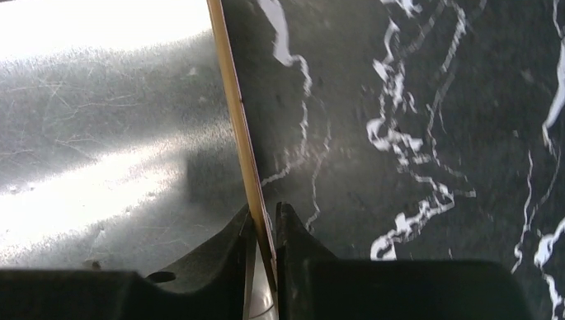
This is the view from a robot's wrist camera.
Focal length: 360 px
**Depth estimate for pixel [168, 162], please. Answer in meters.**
0.167 meters.

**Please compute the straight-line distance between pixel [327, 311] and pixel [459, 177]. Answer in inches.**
7.2 inches.

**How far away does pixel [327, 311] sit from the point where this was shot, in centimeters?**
3.7 centimeters.

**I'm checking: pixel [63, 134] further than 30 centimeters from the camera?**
No.

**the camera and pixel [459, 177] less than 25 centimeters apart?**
Yes.

